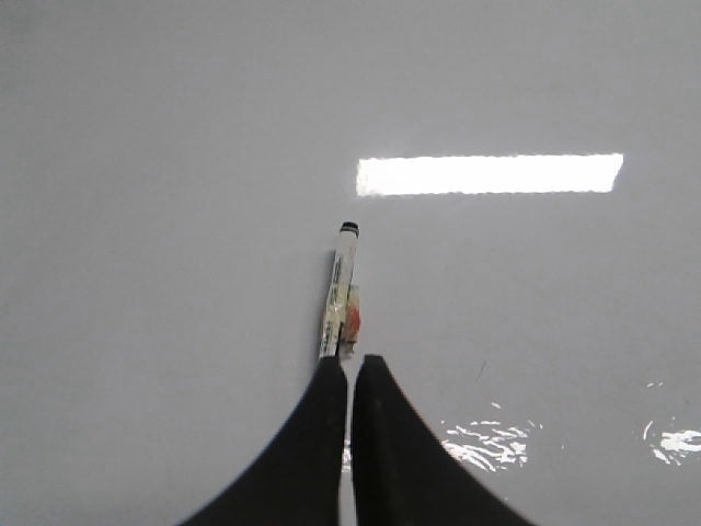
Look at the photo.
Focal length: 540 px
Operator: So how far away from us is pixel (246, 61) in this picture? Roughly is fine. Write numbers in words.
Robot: Fifty-one centimetres
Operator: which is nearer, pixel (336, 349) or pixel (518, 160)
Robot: Pixel (336, 349)
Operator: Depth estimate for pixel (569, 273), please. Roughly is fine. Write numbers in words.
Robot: Forty-five centimetres
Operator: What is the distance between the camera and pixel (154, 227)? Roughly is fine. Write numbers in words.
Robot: Forty-four centimetres
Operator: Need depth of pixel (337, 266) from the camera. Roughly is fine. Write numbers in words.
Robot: Forty-two centimetres
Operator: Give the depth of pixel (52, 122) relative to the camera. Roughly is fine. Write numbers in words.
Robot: Forty-seven centimetres
